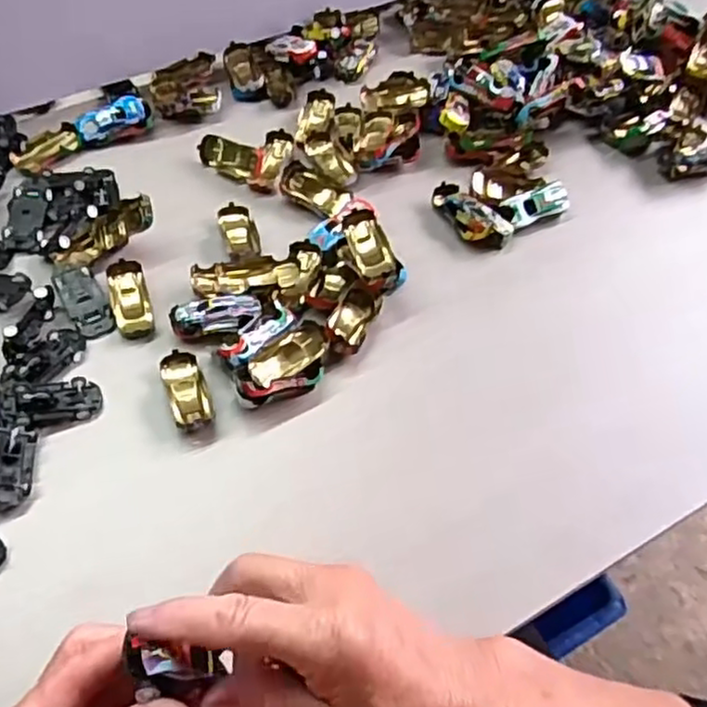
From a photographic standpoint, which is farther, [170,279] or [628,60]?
[628,60]

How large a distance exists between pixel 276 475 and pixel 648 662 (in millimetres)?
893

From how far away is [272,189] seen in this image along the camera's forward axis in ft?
1.994

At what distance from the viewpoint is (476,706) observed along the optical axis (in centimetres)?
26.4

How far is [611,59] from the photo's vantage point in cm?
64.8

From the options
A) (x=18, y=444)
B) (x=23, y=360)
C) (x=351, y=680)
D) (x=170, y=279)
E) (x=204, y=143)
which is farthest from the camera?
(x=204, y=143)

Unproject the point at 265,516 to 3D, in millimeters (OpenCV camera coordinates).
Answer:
(-58, 107, 451)

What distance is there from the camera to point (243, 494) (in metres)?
0.457

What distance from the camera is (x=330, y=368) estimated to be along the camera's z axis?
514 millimetres

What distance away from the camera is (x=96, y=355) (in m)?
0.499

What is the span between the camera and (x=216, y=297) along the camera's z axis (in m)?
0.510

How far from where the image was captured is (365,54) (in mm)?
715

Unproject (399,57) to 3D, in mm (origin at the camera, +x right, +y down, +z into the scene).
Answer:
(47, -309, 743)

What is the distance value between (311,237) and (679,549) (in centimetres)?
96.7

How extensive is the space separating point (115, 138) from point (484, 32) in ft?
1.317

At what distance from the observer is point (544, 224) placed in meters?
0.607

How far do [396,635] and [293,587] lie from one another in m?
0.043

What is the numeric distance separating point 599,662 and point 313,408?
2.784 feet

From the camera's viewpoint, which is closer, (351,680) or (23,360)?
(351,680)

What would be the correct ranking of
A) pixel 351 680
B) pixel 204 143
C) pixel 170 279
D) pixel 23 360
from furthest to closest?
pixel 204 143
pixel 170 279
pixel 23 360
pixel 351 680

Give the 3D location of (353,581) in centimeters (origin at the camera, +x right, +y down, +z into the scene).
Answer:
(0.0, 9.0, 27.4)

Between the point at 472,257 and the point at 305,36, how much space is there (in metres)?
0.297
